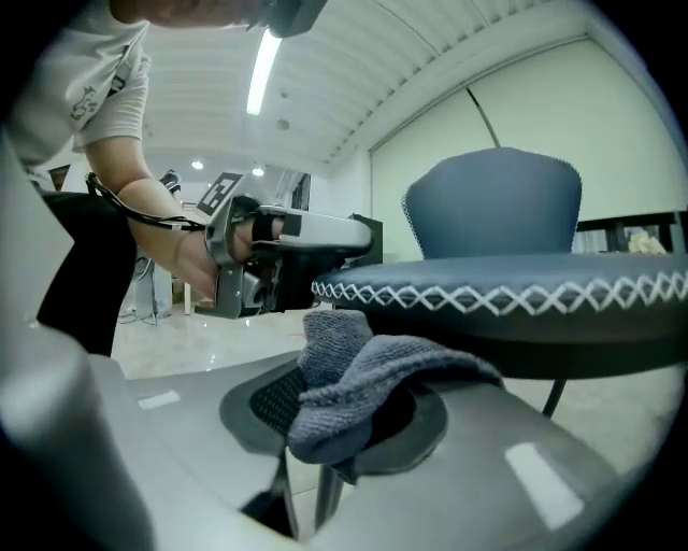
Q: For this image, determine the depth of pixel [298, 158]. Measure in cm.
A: 299.5 cm
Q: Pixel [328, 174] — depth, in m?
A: 3.377 m
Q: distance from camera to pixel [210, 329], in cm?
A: 100.6 cm
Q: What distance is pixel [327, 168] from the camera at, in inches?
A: 131.6 in
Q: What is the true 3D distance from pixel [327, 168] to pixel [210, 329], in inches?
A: 146.8 in
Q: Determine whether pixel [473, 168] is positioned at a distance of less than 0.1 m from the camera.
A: nope
